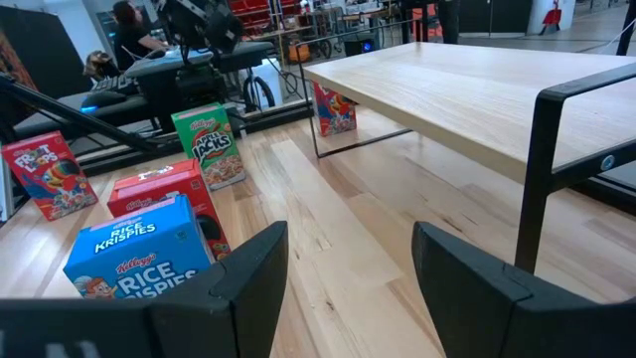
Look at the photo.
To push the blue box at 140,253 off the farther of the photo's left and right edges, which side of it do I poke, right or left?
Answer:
left
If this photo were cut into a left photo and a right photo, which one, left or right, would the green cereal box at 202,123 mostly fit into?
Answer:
left
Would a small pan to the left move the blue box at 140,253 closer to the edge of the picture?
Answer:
no
